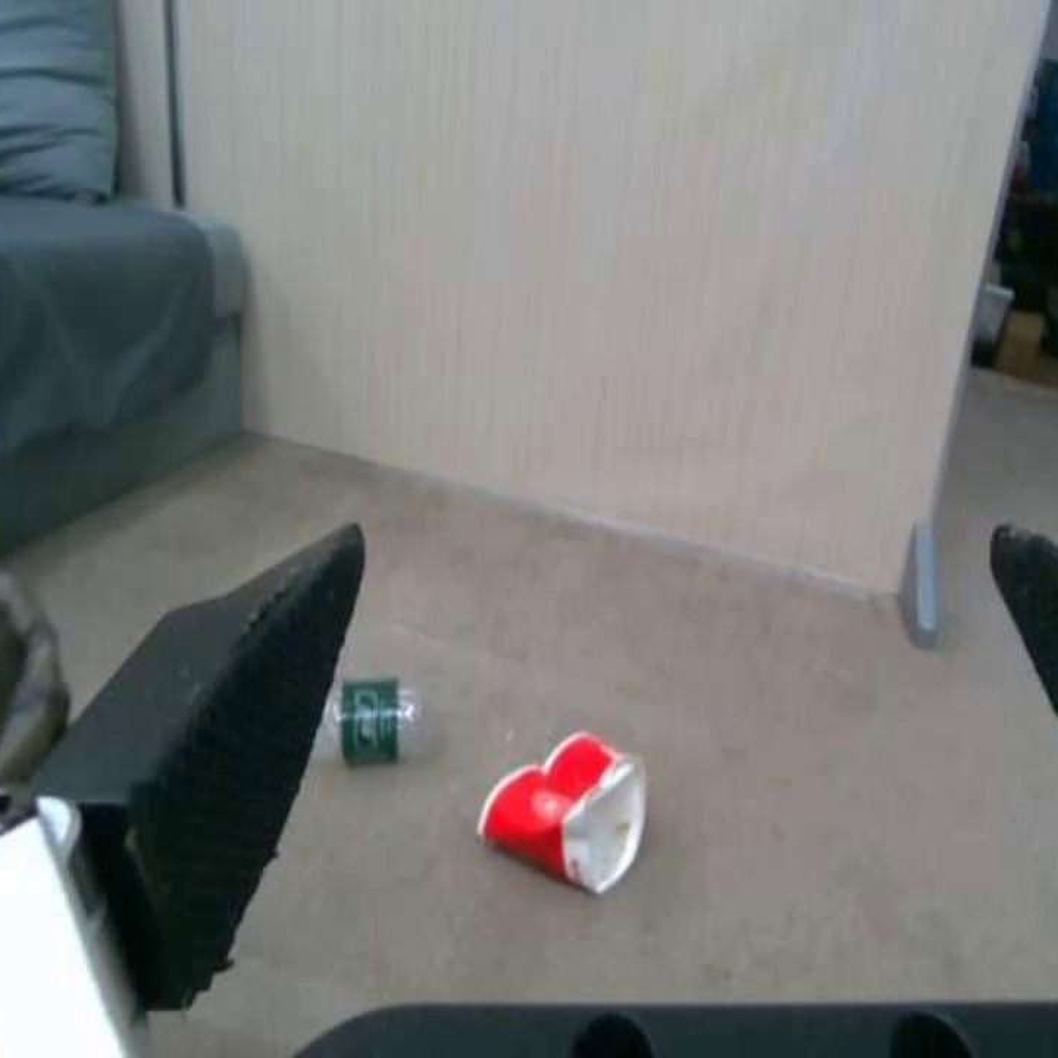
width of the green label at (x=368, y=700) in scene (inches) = 2
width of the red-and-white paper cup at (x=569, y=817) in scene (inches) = 5
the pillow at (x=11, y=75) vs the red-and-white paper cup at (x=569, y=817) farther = pillow
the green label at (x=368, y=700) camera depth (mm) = 708
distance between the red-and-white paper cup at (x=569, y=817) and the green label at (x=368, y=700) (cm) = 23
